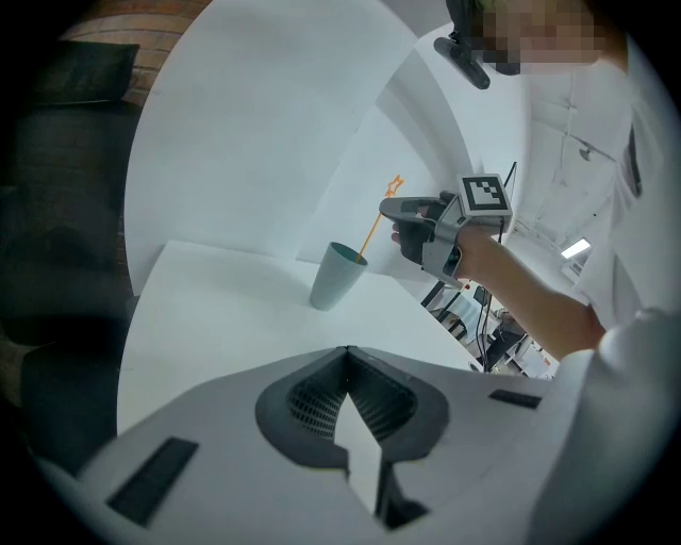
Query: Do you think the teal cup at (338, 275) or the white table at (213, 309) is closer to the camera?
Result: the white table
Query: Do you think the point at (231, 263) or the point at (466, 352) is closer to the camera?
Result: the point at (231, 263)
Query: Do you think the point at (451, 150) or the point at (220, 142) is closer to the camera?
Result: the point at (220, 142)
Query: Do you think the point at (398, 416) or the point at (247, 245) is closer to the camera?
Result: the point at (398, 416)
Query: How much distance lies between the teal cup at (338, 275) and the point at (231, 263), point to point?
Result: ~21.8 centimetres
